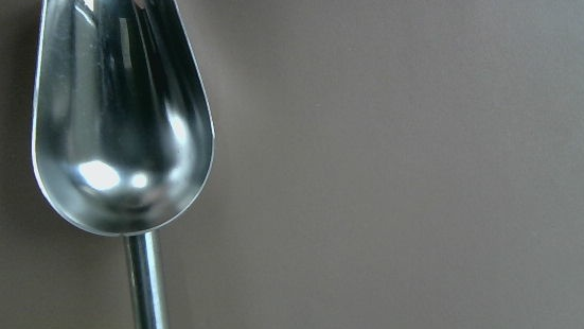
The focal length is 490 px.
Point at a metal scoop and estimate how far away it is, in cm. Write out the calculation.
Pixel: (123, 133)
Edges: (35, 173), (205, 179)
Span in the image = √((205 - 35)² + (179 - 173)²) = 170 px
True span ≈ 8.9 cm
Distance = focal length · true span / span in the image = 490 · 8.9 / 170 = 25.7 cm
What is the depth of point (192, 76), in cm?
27.2
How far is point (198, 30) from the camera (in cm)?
29.6
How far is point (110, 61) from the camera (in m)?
0.278
